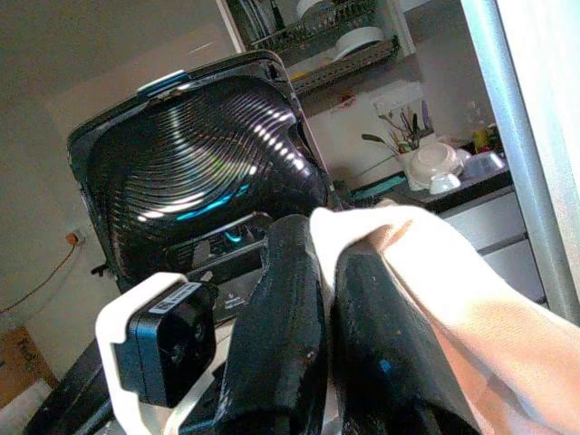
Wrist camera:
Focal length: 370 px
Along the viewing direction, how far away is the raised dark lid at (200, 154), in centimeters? 68.9
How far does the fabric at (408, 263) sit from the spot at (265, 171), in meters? 0.604
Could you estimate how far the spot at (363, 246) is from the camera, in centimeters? 8.1
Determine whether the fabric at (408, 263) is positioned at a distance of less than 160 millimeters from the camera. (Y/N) Y
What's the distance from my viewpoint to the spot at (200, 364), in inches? 5.9
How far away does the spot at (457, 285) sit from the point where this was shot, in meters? 0.086
